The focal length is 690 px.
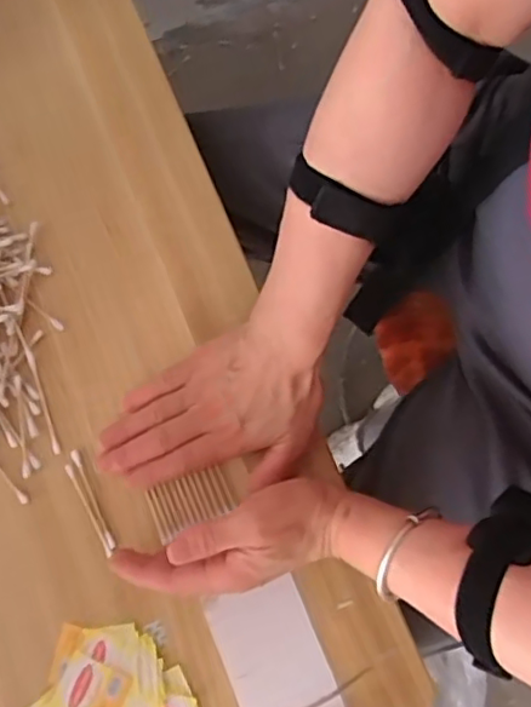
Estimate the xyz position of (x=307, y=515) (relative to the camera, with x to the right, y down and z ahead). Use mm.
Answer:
(24, 91, 397)

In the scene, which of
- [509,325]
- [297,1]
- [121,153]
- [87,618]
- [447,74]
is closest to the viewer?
[447,74]

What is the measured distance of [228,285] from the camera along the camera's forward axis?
50.3 cm

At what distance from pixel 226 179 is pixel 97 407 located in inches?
7.79

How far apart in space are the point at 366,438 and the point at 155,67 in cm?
48.2

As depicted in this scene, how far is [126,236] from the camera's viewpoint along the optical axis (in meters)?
0.503

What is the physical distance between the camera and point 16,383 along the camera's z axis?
1.568 feet

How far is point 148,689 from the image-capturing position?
0.450m

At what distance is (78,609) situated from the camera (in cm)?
46.0

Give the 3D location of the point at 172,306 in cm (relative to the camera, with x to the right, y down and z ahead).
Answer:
(-6.7, -3.5, 49.7)

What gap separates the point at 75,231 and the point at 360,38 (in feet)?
0.843

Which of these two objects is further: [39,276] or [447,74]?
[39,276]

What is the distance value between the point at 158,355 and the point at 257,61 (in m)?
0.603

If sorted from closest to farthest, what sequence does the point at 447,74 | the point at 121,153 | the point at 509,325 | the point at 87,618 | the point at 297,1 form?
the point at 447,74, the point at 509,325, the point at 87,618, the point at 121,153, the point at 297,1

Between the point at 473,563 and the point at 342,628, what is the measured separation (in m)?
0.138

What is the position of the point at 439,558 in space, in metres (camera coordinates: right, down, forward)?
(0.091, 0.107, 0.365)

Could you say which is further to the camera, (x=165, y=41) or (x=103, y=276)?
(x=165, y=41)

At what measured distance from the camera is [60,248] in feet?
1.626

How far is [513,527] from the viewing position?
38.2cm

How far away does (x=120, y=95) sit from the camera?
1.696ft

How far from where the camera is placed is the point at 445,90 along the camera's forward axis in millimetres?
343

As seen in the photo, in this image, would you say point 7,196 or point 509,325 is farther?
point 7,196

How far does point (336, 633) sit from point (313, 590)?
0.030 meters
